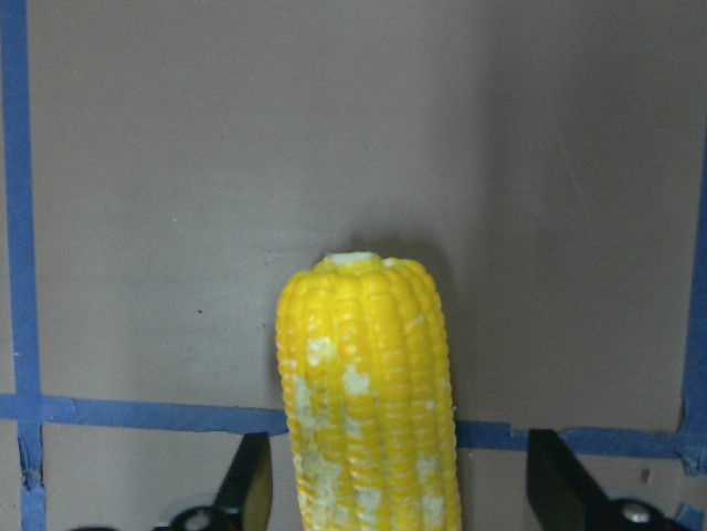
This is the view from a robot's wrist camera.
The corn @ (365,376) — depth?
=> Maybe 5.3 inches.
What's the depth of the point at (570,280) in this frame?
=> Its depth is about 6.8 inches.
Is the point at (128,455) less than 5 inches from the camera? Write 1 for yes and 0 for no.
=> 0
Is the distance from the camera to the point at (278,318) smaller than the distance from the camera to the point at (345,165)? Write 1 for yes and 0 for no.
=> 1
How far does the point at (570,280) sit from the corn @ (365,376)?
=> It comes to 3.3 inches.
